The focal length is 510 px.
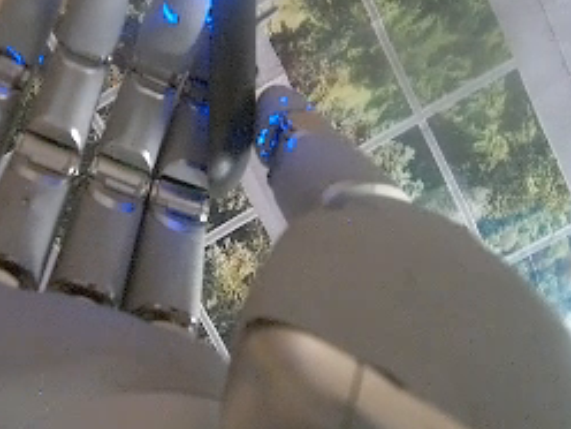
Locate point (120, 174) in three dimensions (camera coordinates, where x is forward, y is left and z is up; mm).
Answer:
(115, 39, 9)

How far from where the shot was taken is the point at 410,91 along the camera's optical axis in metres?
0.62

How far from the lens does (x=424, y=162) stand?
63.9cm

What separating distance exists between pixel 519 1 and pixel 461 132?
141 mm

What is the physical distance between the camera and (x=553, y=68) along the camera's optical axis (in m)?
0.64

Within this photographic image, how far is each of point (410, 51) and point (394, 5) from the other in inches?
1.97

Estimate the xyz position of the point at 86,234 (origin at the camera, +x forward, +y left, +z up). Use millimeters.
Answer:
(106, 44, -4)

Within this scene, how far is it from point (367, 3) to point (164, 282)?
0.54m

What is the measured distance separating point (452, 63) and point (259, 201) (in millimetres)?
254

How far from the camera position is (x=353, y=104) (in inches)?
23.90

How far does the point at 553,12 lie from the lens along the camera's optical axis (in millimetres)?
630

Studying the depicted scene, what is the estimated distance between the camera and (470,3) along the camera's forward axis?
60.9cm

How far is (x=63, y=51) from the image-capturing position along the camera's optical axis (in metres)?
0.11

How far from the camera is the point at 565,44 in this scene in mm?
641

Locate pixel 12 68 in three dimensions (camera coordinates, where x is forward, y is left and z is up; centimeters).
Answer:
(10.9, 6.4, 3.2)

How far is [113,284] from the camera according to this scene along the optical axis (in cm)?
10.6
